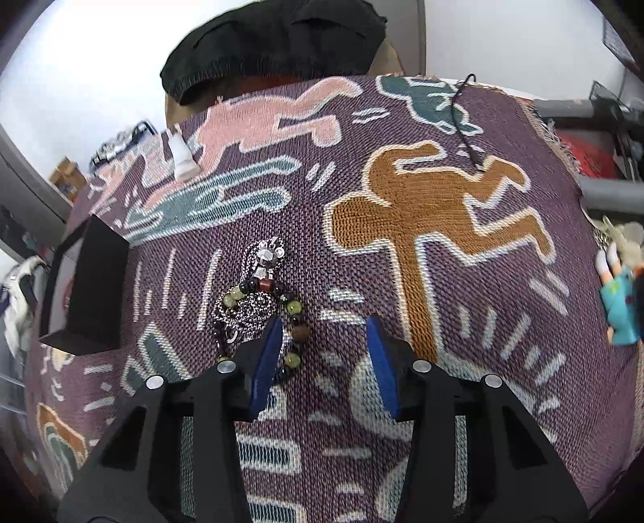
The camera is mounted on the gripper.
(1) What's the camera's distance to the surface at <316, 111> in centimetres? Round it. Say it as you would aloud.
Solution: Twenty-five centimetres
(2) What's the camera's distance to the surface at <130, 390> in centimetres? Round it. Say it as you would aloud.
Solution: Thirteen centimetres
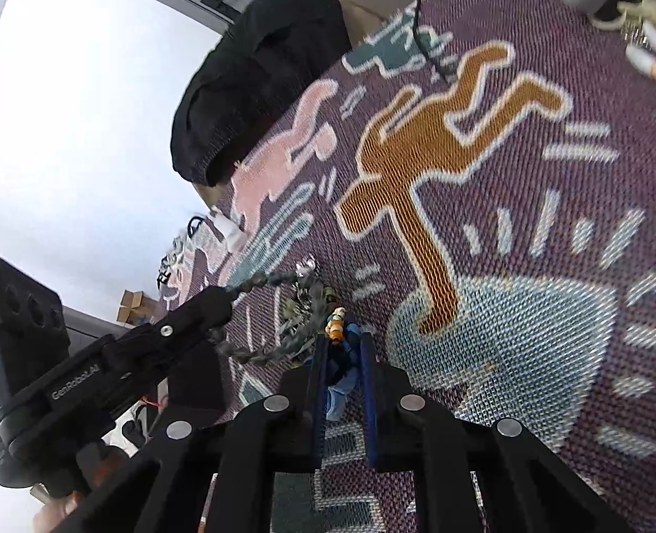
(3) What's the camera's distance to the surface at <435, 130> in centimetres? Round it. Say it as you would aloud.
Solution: Nineteen centimetres
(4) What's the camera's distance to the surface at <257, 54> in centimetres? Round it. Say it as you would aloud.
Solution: Forty-seven centimetres
